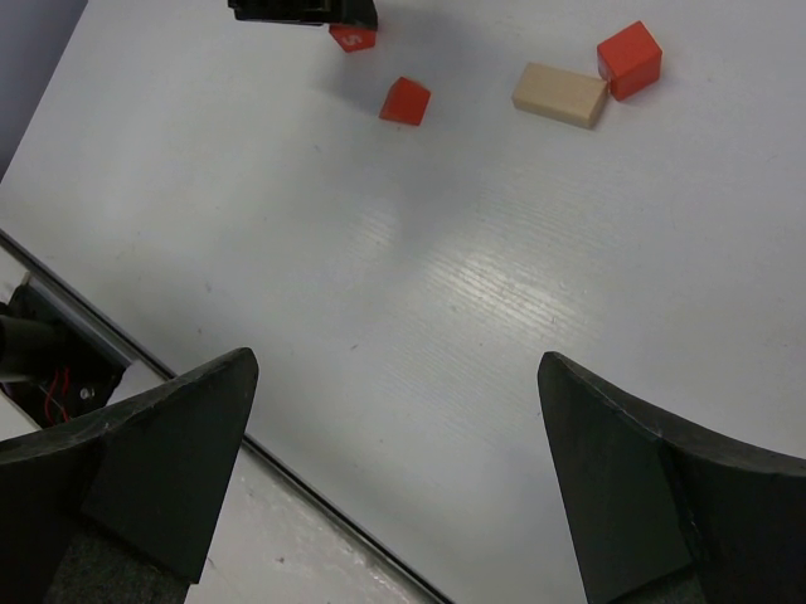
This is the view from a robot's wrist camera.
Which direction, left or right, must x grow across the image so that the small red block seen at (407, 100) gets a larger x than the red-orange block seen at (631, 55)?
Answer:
Left
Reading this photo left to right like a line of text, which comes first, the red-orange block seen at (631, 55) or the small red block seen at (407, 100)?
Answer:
The small red block
